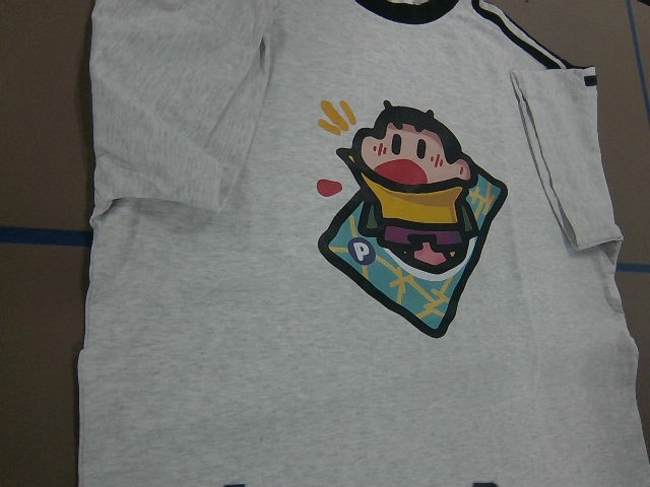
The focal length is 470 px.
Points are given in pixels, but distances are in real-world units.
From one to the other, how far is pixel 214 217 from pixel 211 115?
81 mm

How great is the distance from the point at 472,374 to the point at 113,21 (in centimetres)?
40.3

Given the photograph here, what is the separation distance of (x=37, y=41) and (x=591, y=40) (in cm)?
62.7

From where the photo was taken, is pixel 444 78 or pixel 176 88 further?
pixel 444 78

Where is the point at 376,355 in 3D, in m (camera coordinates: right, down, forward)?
(0.041, 0.088, 0.378)

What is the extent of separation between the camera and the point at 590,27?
614mm

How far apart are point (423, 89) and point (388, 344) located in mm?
250

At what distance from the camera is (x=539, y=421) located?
17.26 inches

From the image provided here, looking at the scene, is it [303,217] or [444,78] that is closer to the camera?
[303,217]

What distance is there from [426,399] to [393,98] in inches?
10.64

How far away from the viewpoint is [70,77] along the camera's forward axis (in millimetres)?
324

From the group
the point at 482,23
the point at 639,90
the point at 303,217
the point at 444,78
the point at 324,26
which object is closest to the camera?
the point at 303,217

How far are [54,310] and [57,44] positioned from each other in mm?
184

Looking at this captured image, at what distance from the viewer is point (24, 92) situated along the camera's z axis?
1.013 feet

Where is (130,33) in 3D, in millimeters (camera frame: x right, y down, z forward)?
(-143, -156, 345)

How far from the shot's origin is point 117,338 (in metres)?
0.301

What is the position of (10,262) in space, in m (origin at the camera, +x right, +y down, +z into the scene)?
(-0.191, 0.010, 0.285)

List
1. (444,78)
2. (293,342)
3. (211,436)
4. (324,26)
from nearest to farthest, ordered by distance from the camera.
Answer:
(211,436) < (293,342) < (324,26) < (444,78)

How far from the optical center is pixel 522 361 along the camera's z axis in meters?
0.442

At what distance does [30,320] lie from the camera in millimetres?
284

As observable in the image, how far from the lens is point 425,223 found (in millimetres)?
429

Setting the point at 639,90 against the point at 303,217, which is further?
the point at 639,90

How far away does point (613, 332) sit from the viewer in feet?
1.659
